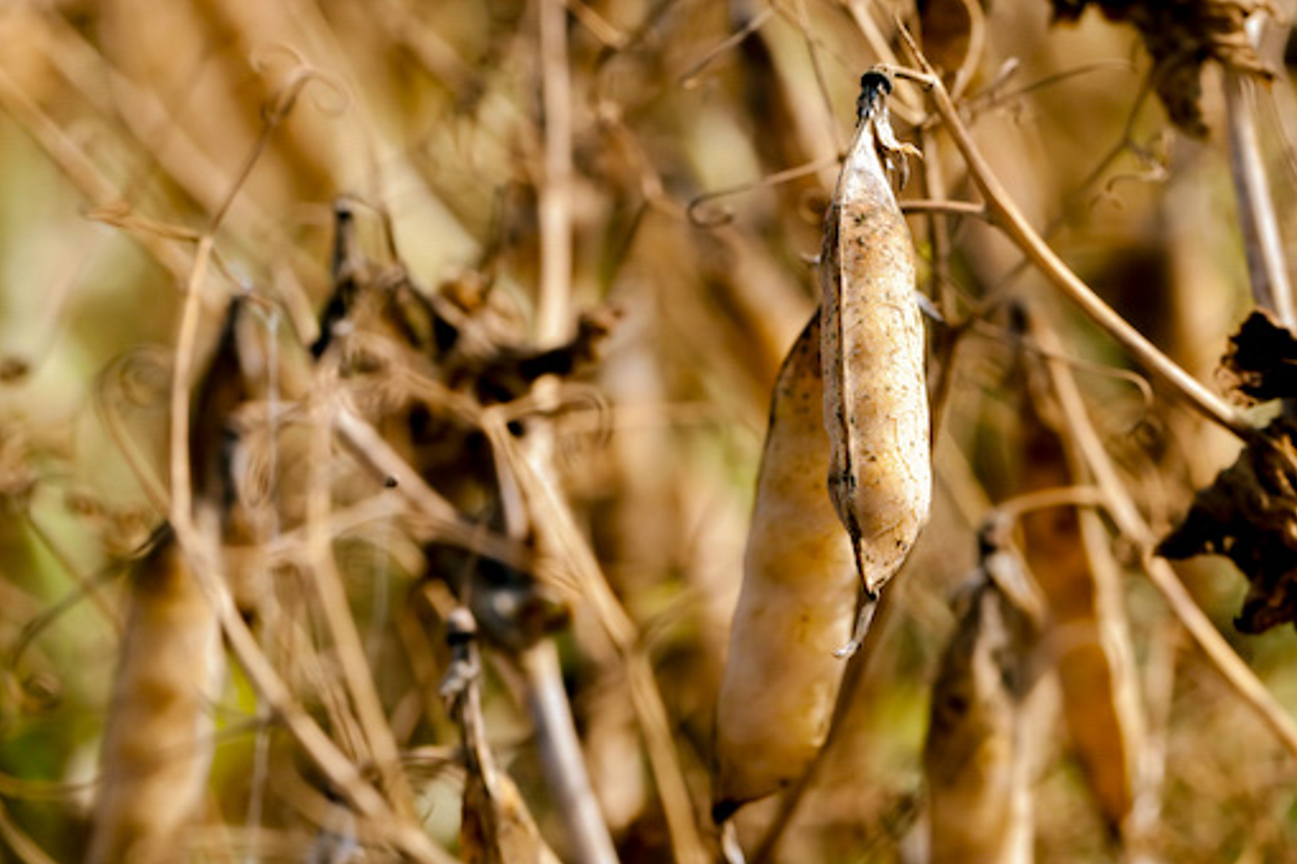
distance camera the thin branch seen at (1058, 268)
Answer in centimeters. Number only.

25

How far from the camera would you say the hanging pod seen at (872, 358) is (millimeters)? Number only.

231

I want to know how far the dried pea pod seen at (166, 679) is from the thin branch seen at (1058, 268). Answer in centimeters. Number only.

13

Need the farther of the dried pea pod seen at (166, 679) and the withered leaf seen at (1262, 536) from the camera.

dried pea pod

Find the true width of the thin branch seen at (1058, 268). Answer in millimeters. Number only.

2

